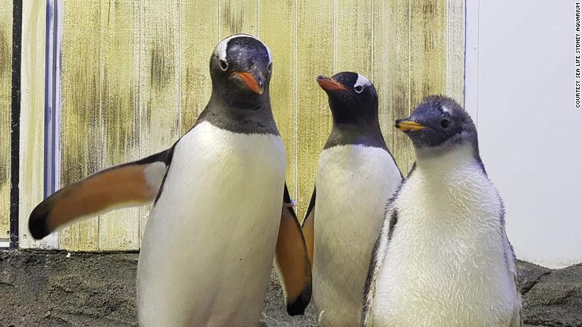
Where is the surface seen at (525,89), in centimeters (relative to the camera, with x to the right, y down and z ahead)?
(66, -21, 167)

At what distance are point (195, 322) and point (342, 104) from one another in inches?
22.2

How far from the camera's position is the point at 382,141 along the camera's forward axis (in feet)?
4.55

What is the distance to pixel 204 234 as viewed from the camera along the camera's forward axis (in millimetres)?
1083

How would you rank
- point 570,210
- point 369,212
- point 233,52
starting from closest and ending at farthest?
1. point 233,52
2. point 369,212
3. point 570,210

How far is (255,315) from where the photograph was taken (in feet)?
3.88

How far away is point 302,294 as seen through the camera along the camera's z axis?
130 centimetres

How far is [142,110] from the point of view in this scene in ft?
5.78

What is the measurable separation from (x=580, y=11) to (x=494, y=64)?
283 mm

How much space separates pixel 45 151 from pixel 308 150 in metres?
0.78

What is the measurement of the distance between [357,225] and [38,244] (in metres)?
1.00

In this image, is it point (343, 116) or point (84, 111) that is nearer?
point (343, 116)

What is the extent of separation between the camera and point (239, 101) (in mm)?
1089

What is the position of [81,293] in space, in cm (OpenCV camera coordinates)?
(-61, 38, 172)

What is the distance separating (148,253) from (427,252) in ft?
1.78

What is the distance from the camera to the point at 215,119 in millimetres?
1109

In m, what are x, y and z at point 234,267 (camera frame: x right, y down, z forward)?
(-0.11, 0.20, 1.11)

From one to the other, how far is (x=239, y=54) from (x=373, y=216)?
18.5 inches

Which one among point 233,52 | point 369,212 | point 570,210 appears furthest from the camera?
point 570,210

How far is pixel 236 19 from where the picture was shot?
1.76m

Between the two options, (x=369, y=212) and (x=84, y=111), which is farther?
(x=84, y=111)

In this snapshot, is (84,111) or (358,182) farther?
(84,111)

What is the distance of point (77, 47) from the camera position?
1.75 m
